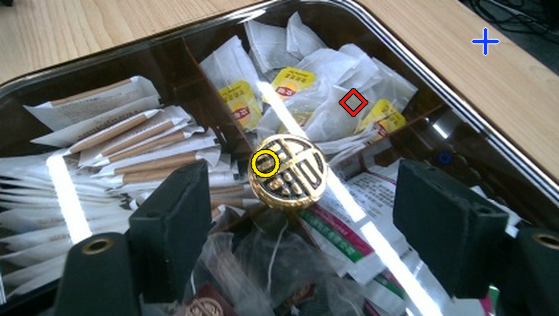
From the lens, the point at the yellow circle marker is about twelve centimetres away.
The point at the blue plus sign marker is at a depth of thirty centimetres.
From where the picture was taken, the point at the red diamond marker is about eighteen centimetres away.
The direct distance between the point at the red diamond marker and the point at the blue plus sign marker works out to twenty-three centimetres.
